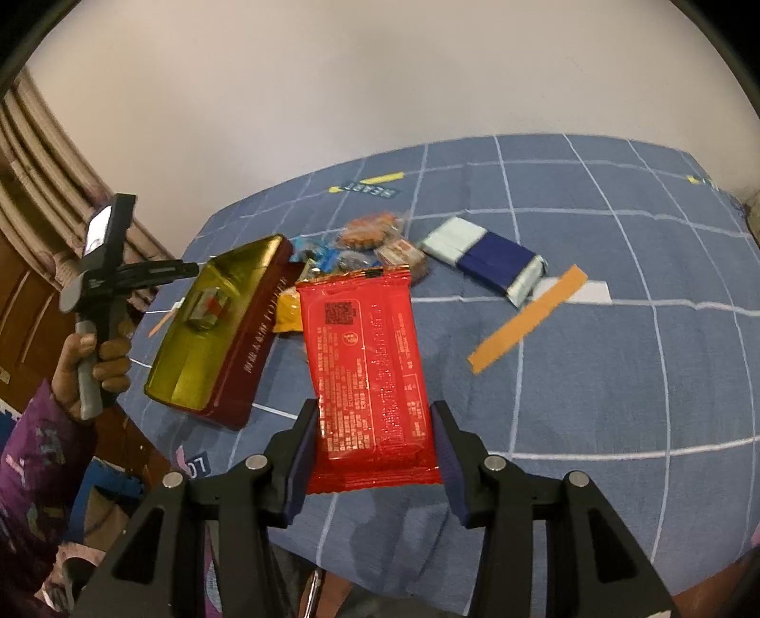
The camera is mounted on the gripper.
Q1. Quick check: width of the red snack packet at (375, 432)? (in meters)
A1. Roughly 0.05 m.

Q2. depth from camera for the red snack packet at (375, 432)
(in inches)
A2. About 4 in from the camera.

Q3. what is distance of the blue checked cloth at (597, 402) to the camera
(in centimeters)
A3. 15 cm or so.

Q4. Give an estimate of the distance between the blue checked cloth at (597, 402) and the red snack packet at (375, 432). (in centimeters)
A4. I'd say 16 cm.

